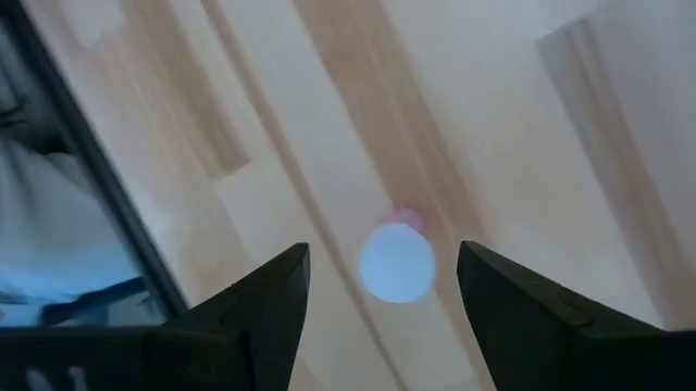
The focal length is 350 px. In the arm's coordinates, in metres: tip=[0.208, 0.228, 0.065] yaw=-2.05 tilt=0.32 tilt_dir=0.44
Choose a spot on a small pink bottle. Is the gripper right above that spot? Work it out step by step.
Small pink bottle: at (397, 261)
Where the gripper would land: (395, 241)
Offset right in the image ~ 0.001 m
Offset up in the image ~ -0.007 m
Image right, in the arm's axes = (cos(yaw), sin(yaw)) = (cos(-2.05), sin(-2.05)) = (-0.461, -0.887)
Image up, in the arm's axes = (-sin(yaw), cos(yaw)) = (0.887, -0.461)
Move = offset right * image right + offset up * image up = 0.001 * (-0.461, -0.887) + (-0.007) * (0.887, -0.461) = (-0.007, 0.002) m
Goal = tip + move = (0.208, 0.228) + (-0.007, 0.002) = (0.201, 0.230) m
Length of the move = sqrt((-0.007)**2 + 0.002**2) = 0.007 m
Lined up (within 0.02 m)? 0.007 < 0.02, so yes
